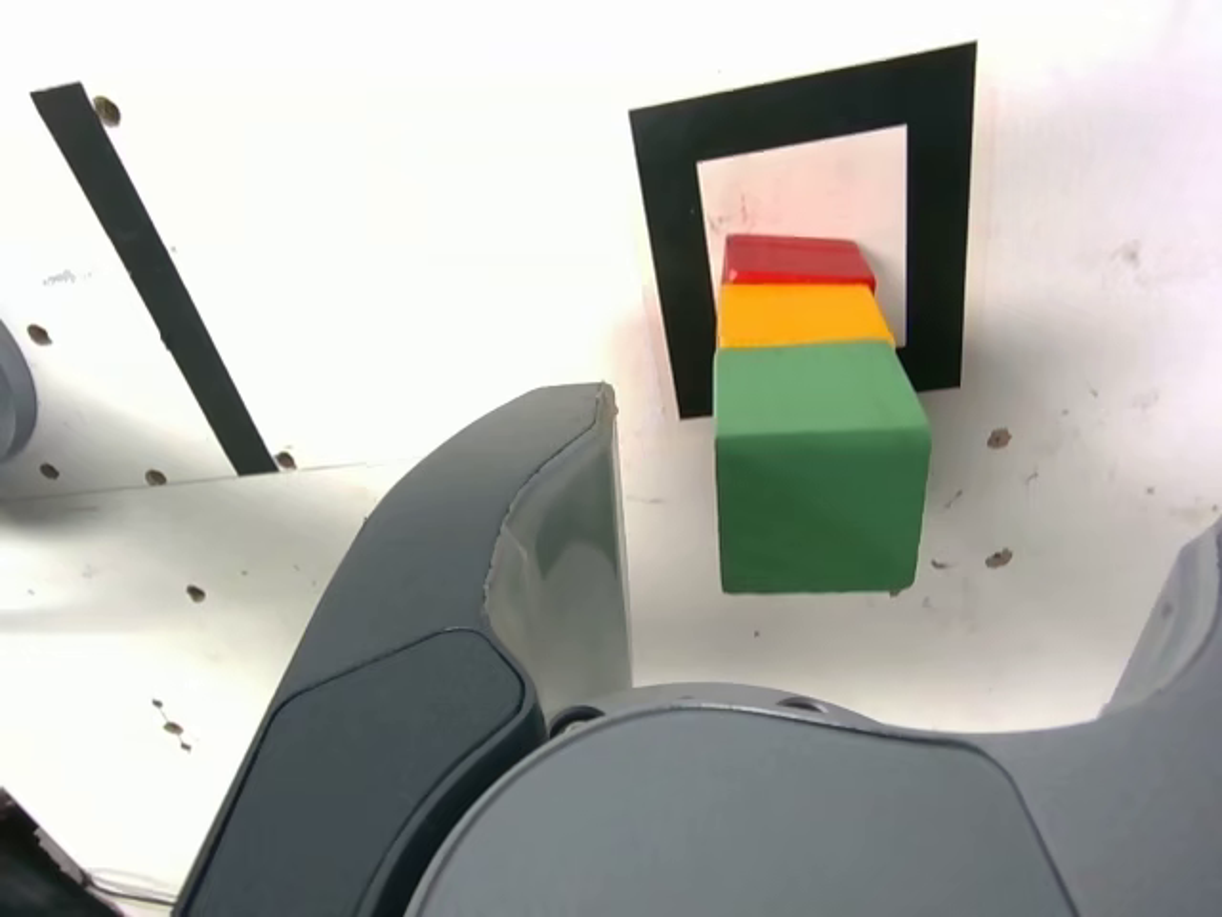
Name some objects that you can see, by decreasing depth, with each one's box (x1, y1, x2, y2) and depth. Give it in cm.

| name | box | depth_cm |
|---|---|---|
| red block | [722, 235, 876, 292] | 21.7 |
| yellow block | [718, 285, 895, 348] | 18.8 |
| green block | [714, 342, 932, 592] | 14.3 |

